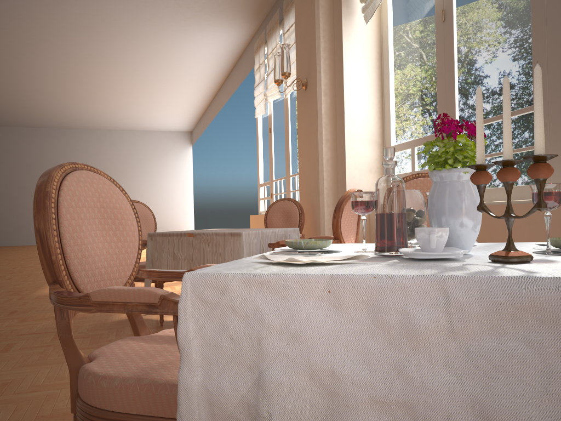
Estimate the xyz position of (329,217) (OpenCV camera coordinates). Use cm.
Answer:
(42, 1, 412)

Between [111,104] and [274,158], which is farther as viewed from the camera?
[111,104]

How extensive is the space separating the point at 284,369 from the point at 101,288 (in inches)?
29.5

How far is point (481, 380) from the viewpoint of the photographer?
0.67 m

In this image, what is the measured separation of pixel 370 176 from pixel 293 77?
261 cm

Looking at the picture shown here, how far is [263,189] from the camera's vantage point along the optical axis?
790cm

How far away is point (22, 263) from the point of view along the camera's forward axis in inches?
362

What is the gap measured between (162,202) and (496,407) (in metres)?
17.7

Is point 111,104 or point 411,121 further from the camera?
point 111,104

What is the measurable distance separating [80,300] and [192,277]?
15.4 inches

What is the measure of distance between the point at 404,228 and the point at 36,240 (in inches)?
33.6

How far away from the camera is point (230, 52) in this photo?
9.51 metres

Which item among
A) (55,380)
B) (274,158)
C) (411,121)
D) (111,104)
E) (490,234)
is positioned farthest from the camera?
(111,104)

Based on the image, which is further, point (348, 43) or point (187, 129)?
point (187, 129)

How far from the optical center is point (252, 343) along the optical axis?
0.76 meters

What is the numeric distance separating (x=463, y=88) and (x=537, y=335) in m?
2.75

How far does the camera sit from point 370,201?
1.06 meters

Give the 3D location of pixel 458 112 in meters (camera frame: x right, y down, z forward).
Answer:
(1.15, -0.67, 3.14)

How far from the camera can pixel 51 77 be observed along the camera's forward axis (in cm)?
1083

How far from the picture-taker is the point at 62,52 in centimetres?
930

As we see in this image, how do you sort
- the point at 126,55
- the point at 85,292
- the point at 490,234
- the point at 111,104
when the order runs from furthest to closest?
the point at 111,104, the point at 126,55, the point at 490,234, the point at 85,292

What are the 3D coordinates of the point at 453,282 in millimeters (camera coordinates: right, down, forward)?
(243, 92, 680)

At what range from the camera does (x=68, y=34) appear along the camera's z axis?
839 cm
